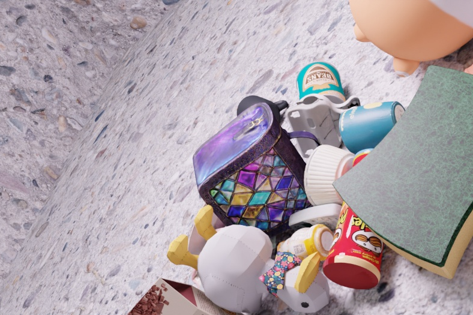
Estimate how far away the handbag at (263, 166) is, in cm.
100.4
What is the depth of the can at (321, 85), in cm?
115.8
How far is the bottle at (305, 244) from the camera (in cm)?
95.2
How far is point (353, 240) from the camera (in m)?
0.823
